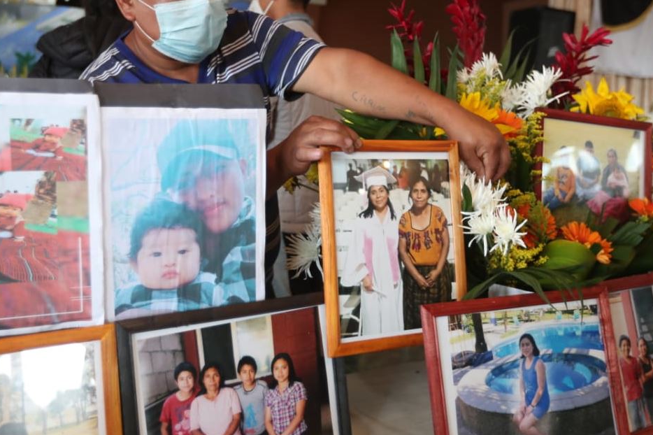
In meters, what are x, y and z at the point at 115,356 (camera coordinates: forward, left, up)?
(0.66, 0.22, -0.15)

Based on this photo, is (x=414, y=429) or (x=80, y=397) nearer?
(x=80, y=397)

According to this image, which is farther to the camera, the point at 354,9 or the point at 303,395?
the point at 354,9

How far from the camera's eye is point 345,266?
0.80 meters

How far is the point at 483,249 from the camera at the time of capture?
90 cm

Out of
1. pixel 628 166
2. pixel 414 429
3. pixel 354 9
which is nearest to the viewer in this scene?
pixel 414 429

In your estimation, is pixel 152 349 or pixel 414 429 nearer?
pixel 152 349

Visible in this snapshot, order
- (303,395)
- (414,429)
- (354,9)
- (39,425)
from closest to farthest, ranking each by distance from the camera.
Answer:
(39,425)
(303,395)
(414,429)
(354,9)

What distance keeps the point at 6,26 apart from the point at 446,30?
3794 mm

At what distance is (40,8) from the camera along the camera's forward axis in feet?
10.8

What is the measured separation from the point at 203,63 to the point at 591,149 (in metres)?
0.65

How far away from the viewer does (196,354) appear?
699 millimetres

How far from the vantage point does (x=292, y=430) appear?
2.46 ft

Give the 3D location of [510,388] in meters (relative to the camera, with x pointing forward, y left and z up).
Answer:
(0.80, -0.23, -0.21)

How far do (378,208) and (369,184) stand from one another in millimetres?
33

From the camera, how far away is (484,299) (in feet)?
2.64

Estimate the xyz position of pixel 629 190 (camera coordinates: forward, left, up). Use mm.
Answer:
(1124, -528, 48)

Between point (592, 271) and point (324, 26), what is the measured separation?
4445mm

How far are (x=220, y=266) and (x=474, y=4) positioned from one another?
644 mm

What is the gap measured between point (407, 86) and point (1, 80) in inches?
20.3

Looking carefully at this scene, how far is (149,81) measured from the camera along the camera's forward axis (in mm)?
865

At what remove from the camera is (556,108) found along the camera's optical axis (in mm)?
1116

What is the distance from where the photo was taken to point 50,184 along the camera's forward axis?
65 cm
